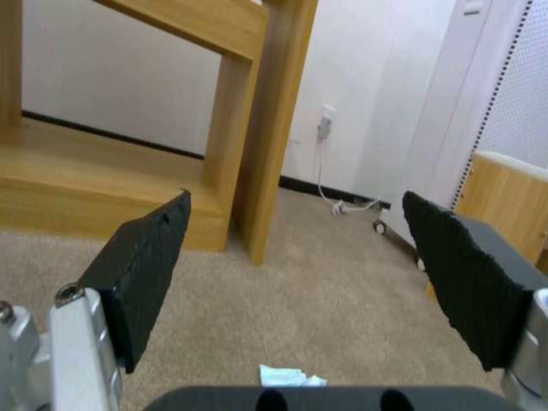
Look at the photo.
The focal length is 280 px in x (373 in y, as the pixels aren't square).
Question: If I drew a straight line from the light-blue mask located at (288,377) to the wooden stool located at (502,193), how long would it be in millimetres? Just the number.
Answer: 785

Question: Which has the larger distance to the camera, the wooden stool located at (502,193) or the light-blue mask located at (288,377)?
Answer: wooden stool

Question: How much distance separates the camera from pixel (450,235) in millimetres? Just the number.
Answer: 100

Question: pixel (530,374) or pixel (407,63) nearer to camera
Answer: pixel (530,374)

Question: Looking at this photo, what's the depth of pixel (15,277) in millimetres? Just the number.
Answer: 492

Question: Let me know the depth of pixel (317,140). I need it in millimetres. Just the number.
Answer: 1540

Question: From where the camera is, is pixel (342,59) the more distant one compared to pixel (433,88)?
Answer: Yes

Question: What's the as-the-crow-flies distance from pixel (530,374) to pixel (342,59) in millimetres? Just the number.
Answer: 1540

